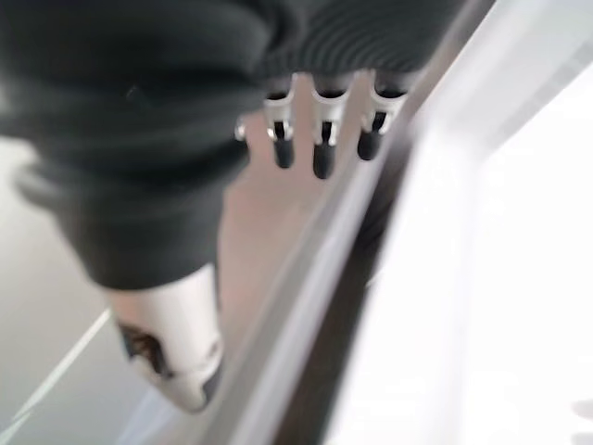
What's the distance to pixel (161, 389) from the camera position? Close to 3.5 in.
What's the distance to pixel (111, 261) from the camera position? Close to 2.6 in.
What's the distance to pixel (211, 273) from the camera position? Close to 3.1 in.
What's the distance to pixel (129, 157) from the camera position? Close to 2.2 in.
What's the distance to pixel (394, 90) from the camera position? Close to 4.3 in.
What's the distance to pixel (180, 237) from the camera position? Close to 2.6 in.
